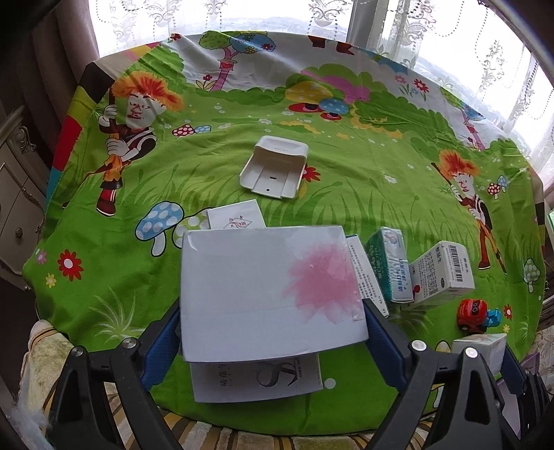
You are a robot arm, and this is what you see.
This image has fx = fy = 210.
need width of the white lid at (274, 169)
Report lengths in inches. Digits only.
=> 2.5
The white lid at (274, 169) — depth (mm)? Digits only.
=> 239
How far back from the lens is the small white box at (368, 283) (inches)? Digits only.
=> 5.9
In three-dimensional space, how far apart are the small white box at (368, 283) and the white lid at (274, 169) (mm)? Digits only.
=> 163
